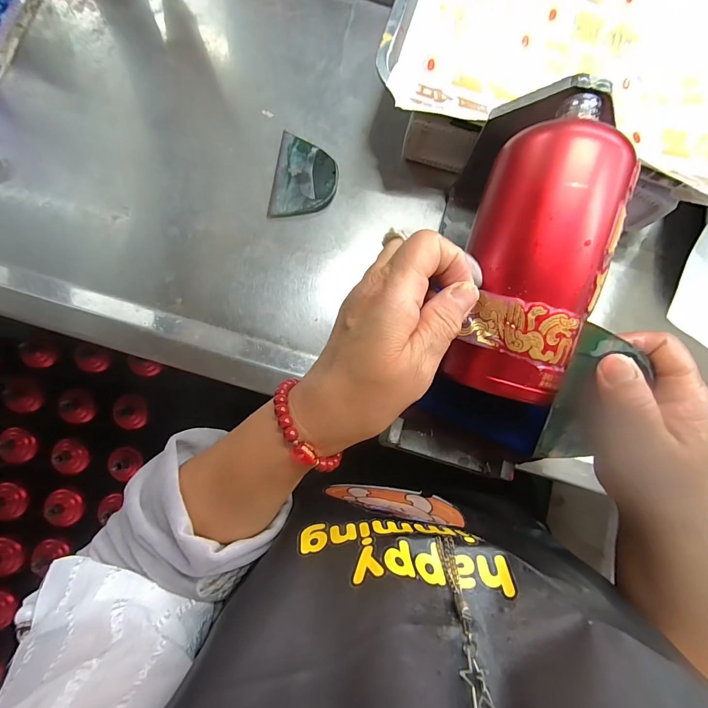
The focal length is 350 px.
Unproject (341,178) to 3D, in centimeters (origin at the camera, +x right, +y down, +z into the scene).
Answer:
(-1.2, -17.1, 33.8)

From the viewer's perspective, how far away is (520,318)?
7.82 inches

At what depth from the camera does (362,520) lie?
23.1 centimetres

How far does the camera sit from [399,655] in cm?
14.8

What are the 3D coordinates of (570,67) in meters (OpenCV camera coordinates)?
(0.191, -0.252, 0.307)

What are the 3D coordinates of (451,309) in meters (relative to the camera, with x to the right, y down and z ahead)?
(0.051, -0.023, 0.182)

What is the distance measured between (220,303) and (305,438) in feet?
0.60

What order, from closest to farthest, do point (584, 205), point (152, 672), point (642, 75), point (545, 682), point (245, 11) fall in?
point (545, 682) < point (152, 672) < point (584, 205) < point (642, 75) < point (245, 11)

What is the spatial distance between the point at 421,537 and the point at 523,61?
1.307 ft

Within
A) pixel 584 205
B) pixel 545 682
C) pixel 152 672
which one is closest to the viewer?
pixel 545 682

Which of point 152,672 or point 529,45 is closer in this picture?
point 152,672

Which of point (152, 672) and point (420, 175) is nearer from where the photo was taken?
point (152, 672)

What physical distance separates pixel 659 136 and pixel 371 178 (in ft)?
0.82

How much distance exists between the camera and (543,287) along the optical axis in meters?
0.21

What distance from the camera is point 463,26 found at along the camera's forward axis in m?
0.31

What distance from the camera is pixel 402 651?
150 mm

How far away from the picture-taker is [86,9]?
35.2 cm

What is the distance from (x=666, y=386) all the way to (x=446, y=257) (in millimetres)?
153

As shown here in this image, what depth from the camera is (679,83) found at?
12.12 inches

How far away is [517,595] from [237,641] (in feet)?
0.47

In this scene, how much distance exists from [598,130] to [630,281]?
0.669 feet

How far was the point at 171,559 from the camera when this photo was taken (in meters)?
0.21
